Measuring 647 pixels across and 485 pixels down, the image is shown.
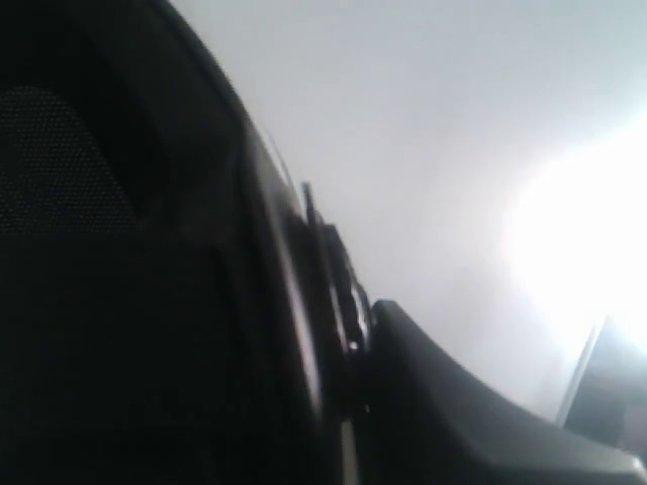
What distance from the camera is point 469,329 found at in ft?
4.07

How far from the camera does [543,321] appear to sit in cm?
154.7

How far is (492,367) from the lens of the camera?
138.6cm
